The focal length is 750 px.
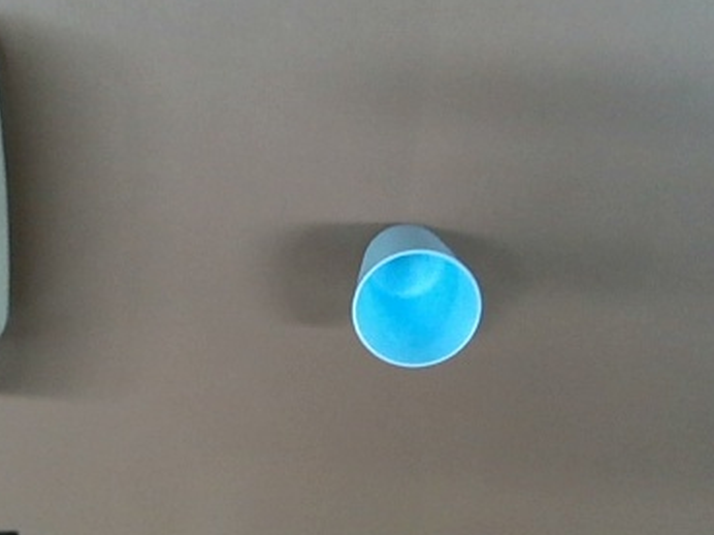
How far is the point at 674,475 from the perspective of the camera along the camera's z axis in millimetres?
608

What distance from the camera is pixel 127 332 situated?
0.54 meters

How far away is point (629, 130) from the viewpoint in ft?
1.67

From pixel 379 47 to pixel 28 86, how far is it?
229mm

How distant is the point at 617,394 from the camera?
0.58m

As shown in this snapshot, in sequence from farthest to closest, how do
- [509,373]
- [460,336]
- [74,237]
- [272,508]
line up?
1. [272,508]
2. [509,373]
3. [74,237]
4. [460,336]

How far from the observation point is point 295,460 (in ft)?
1.94

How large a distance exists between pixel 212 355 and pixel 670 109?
0.35m

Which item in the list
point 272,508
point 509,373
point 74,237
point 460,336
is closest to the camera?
point 460,336

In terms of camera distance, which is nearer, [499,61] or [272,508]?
[499,61]

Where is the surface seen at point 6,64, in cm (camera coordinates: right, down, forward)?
(-22.6, -13.1, 47.1)

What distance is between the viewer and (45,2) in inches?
18.09

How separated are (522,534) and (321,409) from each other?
20.4 centimetres

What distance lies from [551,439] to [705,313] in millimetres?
144

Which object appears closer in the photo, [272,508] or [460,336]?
[460,336]

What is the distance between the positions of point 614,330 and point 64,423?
422 mm

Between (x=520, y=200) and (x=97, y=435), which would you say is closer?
(x=520, y=200)

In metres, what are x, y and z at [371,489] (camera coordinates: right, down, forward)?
(0.011, 0.179, 0.603)

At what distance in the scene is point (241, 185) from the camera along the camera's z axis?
508 mm

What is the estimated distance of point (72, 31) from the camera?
1.531ft

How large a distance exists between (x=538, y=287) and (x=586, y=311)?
1.61 inches

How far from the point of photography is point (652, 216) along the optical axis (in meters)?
0.53

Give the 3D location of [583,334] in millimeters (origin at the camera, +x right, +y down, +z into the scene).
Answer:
(163, 49, 560)
